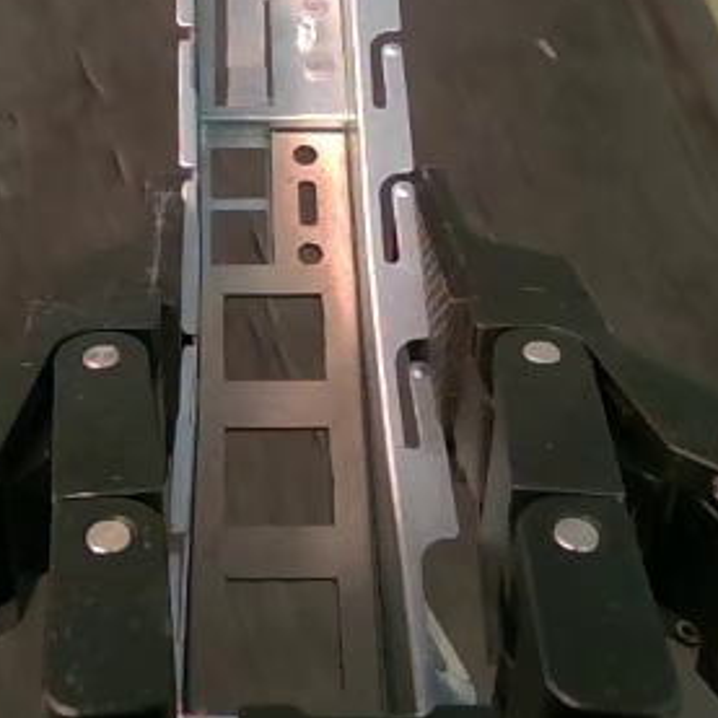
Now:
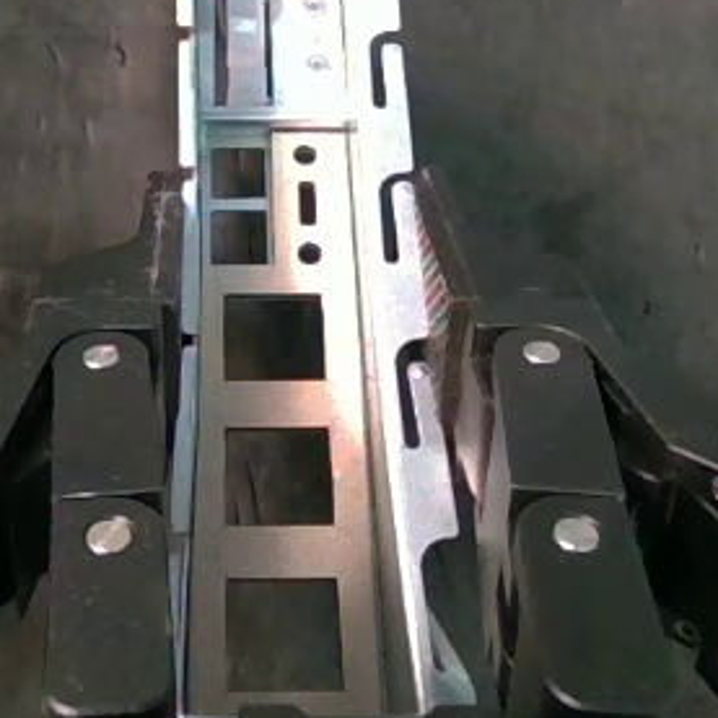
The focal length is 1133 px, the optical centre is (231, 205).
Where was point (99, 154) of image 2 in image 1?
[13, 206]
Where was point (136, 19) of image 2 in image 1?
[19, 89]
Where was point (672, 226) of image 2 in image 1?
[496, 142]
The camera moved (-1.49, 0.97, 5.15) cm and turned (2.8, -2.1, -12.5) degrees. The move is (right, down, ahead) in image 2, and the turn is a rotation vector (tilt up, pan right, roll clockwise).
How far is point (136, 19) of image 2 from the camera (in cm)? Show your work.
Match in image 1: (19, 89)
Lens distortion: small
Corrected for the turn = (19, 89) rotated by (-2.8, 2.1, 12.5) degrees = (86, 107)
Shift in y = 107 − 19 = 88 px
Pixels from centre = 107 − 205 = -98 px
Depth = (focal length × move down − pixels from centre × move ahead) ÷ shift = (1133 × 0.97 − (-98) × 5.15) ÷ 88 = (1099.01 − (-504.7)) ÷ 88 = 1603.71 ÷ 88 = 18.2 cm
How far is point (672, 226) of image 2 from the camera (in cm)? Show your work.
Match in image 1: (496, 142)
Lens distortion: small
Corrected for the turn = (496, 142) rotated by (-2.8, 2.1, 12.5) degrees = (541, 261)
Shift in x = 541 − 672 = -131 px
Pixels from centre = 541 − 231 = 310 px
Depth = (focal length × move right − pixels from centre × move ahead) ÷ shift = (1133 × (-1.49) − 310 × 5.15) ÷ (-131) = (-1688.17 − 1596.5) ÷ (-131) = -3284.67 ÷ (-131) = 25.1 cm
